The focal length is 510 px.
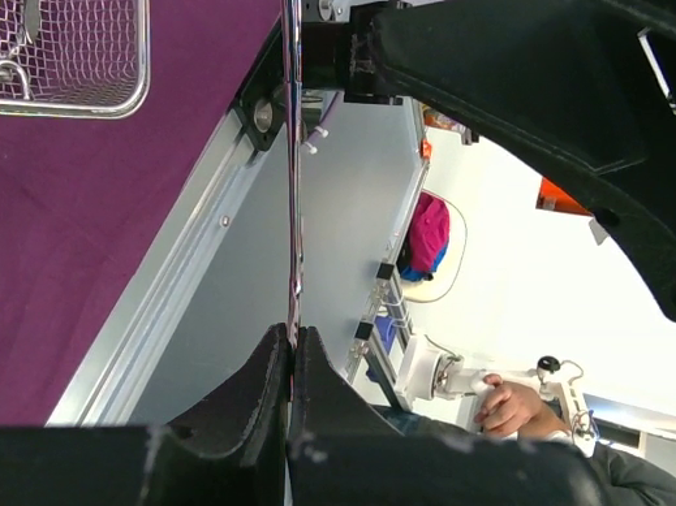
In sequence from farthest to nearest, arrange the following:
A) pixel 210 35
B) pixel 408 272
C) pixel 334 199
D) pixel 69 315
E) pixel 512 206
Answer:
pixel 512 206 → pixel 408 272 → pixel 334 199 → pixel 210 35 → pixel 69 315

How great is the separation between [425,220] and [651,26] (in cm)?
137.1

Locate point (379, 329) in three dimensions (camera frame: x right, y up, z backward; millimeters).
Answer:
(76, -141, -937)

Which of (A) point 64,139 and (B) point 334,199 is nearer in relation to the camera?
(A) point 64,139

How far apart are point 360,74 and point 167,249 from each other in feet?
0.73

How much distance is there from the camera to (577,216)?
7.915ft

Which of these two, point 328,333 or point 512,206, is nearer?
point 328,333

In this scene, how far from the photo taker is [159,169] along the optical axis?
1.213 ft

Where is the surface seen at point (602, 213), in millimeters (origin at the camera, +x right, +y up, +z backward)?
(74, 11, -146)

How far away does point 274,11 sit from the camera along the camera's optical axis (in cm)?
46.9

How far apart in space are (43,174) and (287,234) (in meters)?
0.30

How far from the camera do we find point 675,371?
1.97 meters

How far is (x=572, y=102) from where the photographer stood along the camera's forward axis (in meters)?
0.13

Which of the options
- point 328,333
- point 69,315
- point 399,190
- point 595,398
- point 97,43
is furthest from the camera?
point 595,398

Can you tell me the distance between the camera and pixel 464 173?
266.0 centimetres

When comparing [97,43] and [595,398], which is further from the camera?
[595,398]

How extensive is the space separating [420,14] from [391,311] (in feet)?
2.90

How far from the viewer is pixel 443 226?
4.927 ft

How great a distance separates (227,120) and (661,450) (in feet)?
6.87

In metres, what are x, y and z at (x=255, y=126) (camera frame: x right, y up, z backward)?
(-0.075, 0.115, -0.469)

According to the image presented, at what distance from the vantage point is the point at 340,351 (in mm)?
787

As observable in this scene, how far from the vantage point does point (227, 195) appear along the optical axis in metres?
0.46

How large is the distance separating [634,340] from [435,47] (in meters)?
2.30
